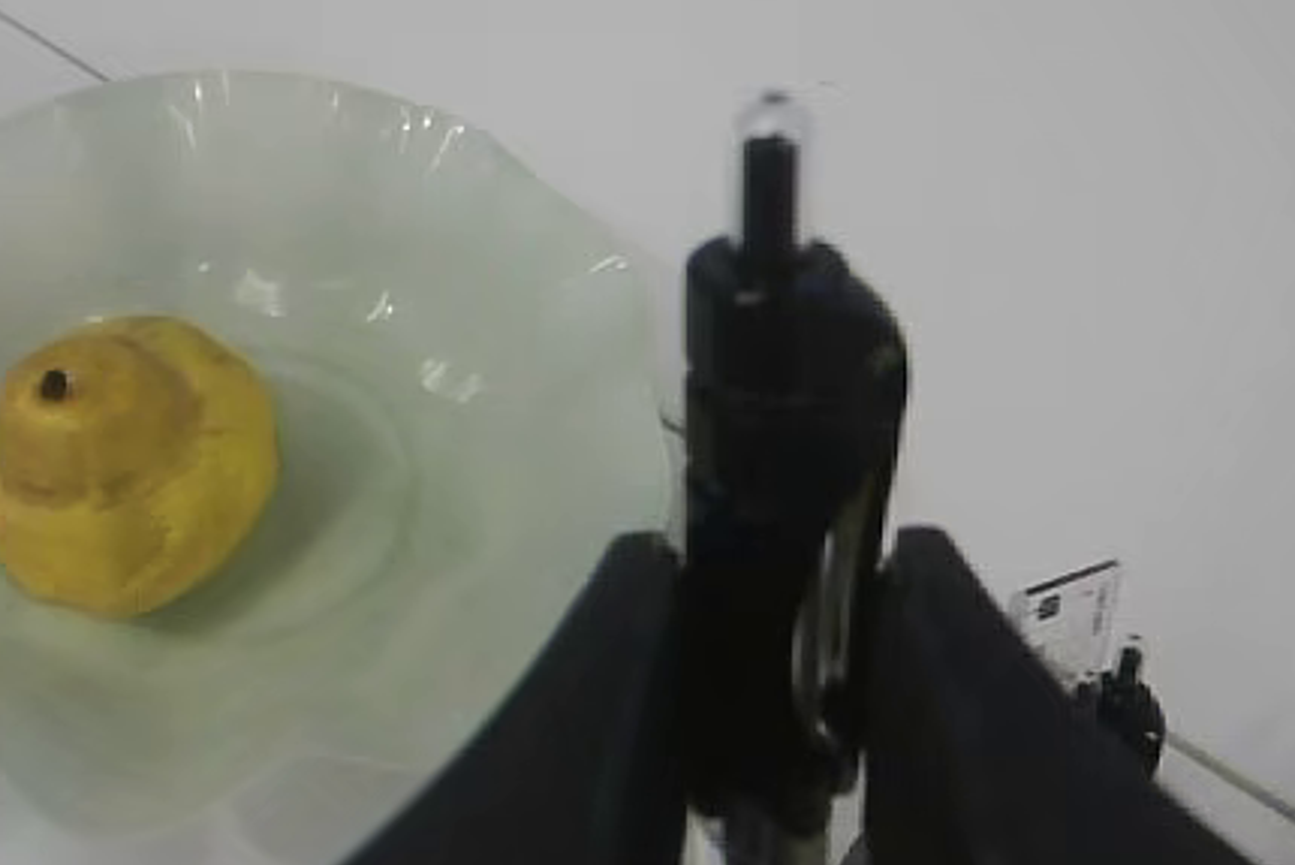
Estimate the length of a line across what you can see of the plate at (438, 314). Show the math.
Physical size: about 19.6 cm
Edges: (242, 73), (242, 782)
Apparent size = 782 - 73 = 709 px
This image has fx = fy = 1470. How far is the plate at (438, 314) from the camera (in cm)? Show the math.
Distance = focal length * physical size / apparent size = 1470 * 19.6 / 709 = 40.6 cm
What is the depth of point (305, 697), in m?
0.381
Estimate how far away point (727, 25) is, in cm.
57.7
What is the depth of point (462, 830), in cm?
7.7
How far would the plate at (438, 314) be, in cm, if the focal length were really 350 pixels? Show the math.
Distance = focal length * physical size / apparent size = 350 * 19.6 / 709 = 9.7 cm
